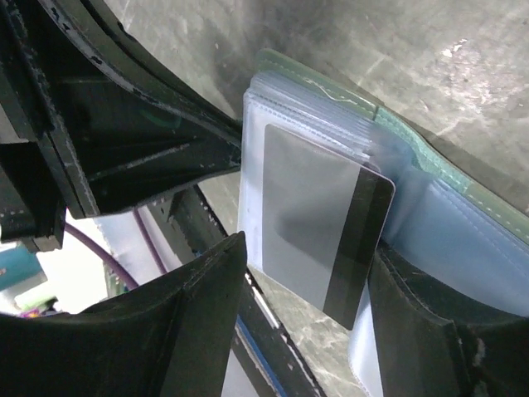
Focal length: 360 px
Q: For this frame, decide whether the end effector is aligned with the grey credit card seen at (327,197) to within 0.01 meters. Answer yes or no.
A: no
